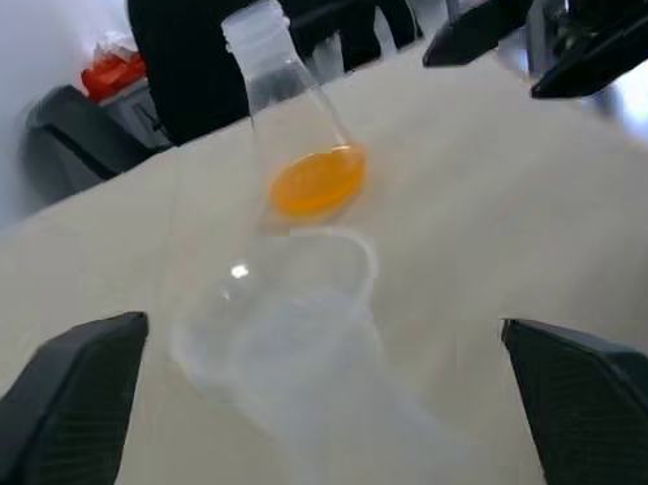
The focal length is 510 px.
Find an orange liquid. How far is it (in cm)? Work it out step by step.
Pixel: (320, 181)
Endpoints: (271, 197), (365, 169)
Apparent size = sqrt((365 - 271)**2 + (197 - 169)**2) = 98 px
True size ~ 8.6 cm
Distance from the camera = focal length * true size / apparent size = 510 * 8.6 / 98 = 44.8 cm
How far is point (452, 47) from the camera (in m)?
0.248
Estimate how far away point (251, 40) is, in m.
0.372
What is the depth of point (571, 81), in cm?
21.6
